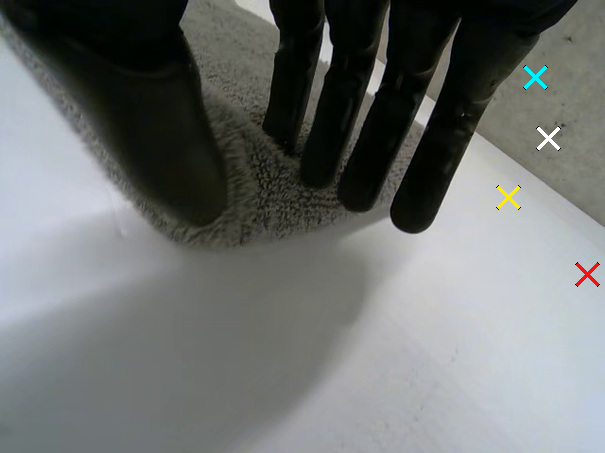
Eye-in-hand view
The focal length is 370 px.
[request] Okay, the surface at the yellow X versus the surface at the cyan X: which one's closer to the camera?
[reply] The surface at the yellow X
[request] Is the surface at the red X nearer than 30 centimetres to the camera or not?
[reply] No
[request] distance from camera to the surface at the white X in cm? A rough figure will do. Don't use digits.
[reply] Fifty-six centimetres
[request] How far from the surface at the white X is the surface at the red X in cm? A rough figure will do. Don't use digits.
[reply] Twenty-three centimetres
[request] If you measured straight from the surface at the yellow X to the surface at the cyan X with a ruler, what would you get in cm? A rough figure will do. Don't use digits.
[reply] Twenty-two centimetres
